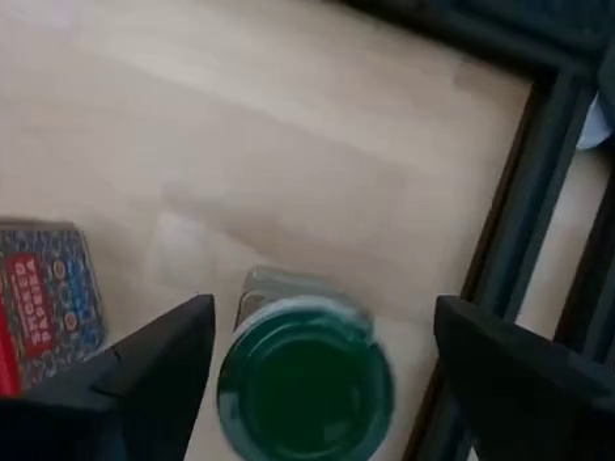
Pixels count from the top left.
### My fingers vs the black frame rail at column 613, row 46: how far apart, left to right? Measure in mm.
About 140 millimeters right.

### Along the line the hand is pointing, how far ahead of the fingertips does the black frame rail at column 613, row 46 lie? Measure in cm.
Estimated 11.3 centimeters.

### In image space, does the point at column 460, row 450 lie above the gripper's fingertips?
No.

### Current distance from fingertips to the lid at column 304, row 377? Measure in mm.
19 millimeters.

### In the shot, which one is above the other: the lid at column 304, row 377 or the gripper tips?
In the shot, the gripper tips are above the lid at column 304, row 377.

